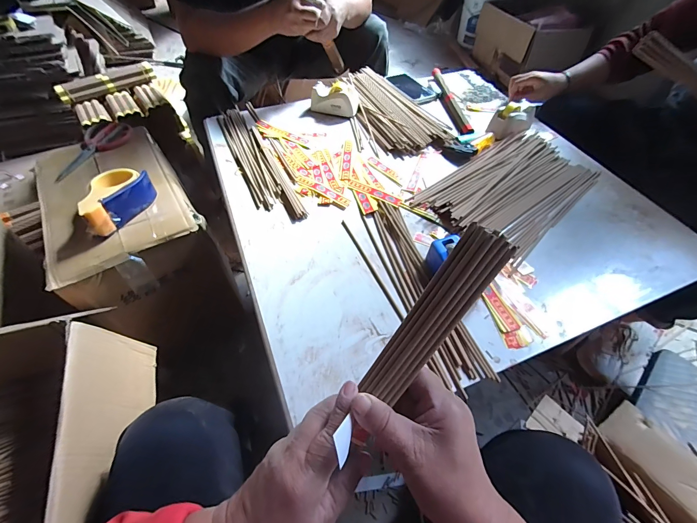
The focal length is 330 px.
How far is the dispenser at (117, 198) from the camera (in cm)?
64.1
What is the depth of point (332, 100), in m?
0.794
